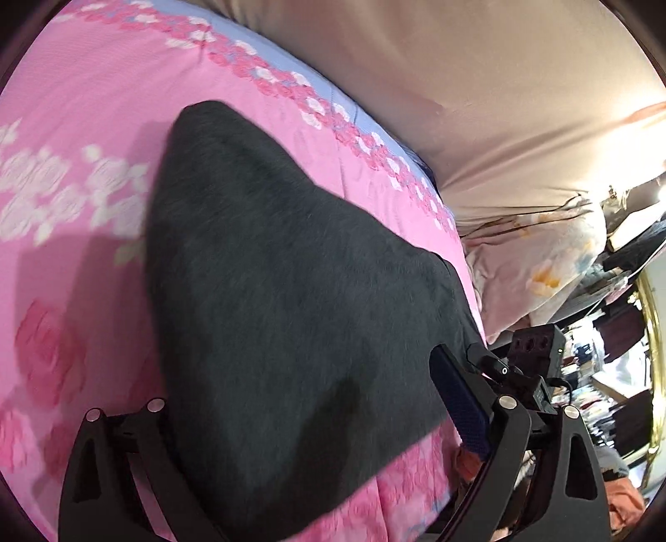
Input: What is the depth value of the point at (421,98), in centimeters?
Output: The depth of the point at (421,98) is 37.6 centimeters.
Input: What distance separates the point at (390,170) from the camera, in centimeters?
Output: The range from the camera to the point at (390,170) is 43.4 centimeters.
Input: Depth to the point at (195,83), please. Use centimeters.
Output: The point at (195,83) appears at a camera distance of 14.7 centimeters.
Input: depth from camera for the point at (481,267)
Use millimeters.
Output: Relative to the camera, the point at (481,267) sits at a depth of 726 millimeters.
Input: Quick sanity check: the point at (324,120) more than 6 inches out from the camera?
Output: Yes
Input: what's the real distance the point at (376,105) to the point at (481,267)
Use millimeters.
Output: distance from the point at (376,105) to the point at (481,267) is roughly 578 millimeters
